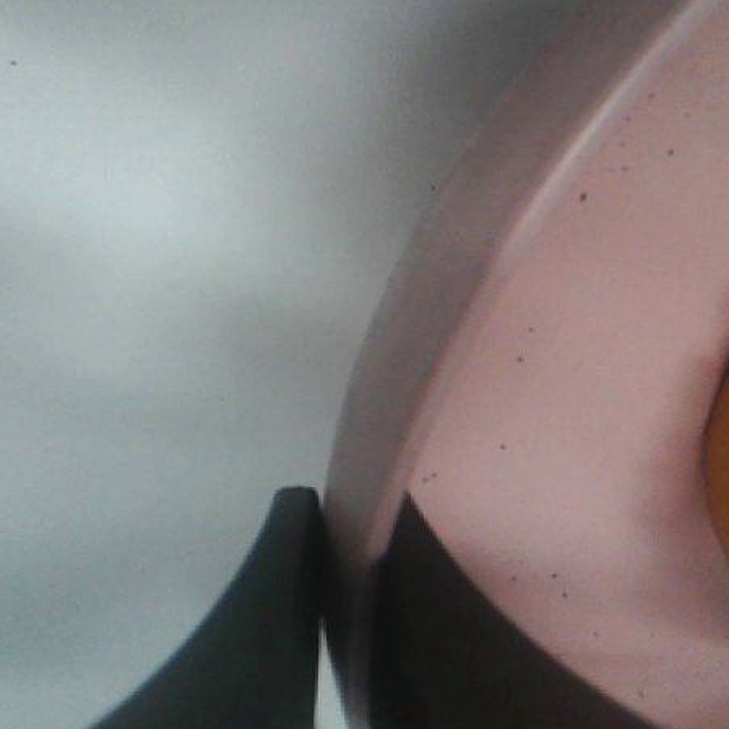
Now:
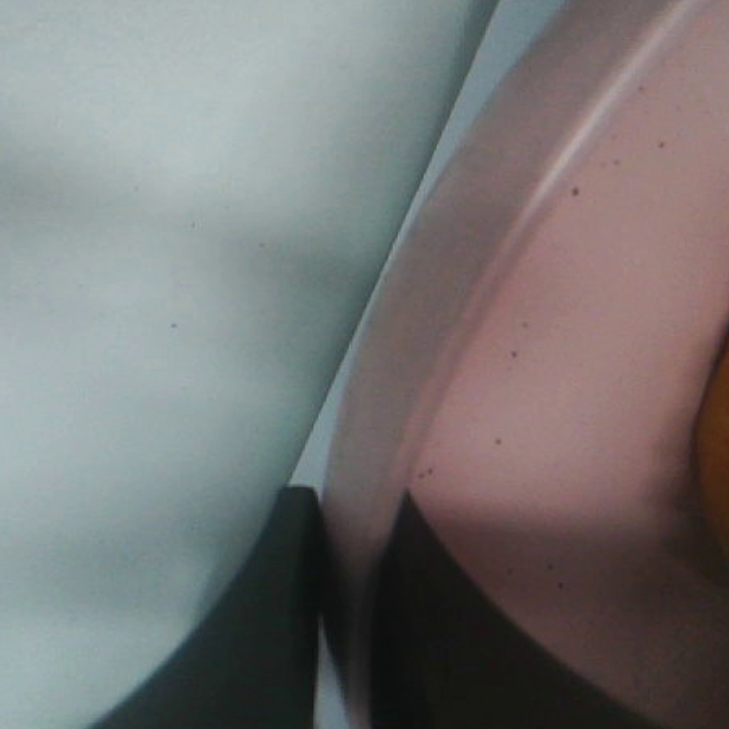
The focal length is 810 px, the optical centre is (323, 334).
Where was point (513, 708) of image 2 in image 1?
on the gripper
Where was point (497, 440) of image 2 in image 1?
moved
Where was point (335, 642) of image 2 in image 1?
on the gripper
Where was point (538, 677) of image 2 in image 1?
on the gripper
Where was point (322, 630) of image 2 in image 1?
on the gripper
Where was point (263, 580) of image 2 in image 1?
on the gripper
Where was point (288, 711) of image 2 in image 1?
on the gripper
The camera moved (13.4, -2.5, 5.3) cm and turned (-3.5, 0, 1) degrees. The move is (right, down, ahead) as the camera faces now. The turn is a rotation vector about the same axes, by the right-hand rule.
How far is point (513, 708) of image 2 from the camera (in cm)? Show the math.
In image 1: it moves with the camera, so can't triangulate
Depth by eye ≈ 6.7 cm
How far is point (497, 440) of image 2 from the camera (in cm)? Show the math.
In image 1: it moved, so can't triangulate
Depth by eye ≈ 12.9 cm
